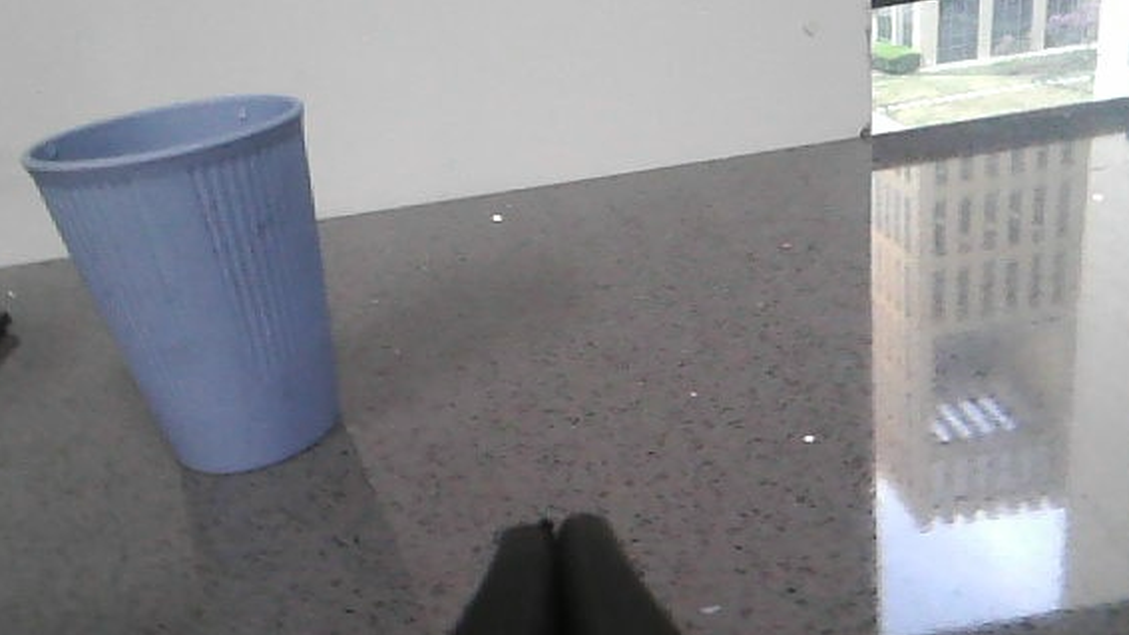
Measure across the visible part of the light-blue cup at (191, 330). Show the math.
Actual size ~ 12.7 cm
Endpoints: (158, 107), (213, 473)
Size in the image = sqrt((213 - 158)**2 + (473 - 107)**2) = 370 px
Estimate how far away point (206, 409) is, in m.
0.308
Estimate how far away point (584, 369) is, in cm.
35.5
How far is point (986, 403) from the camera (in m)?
0.299
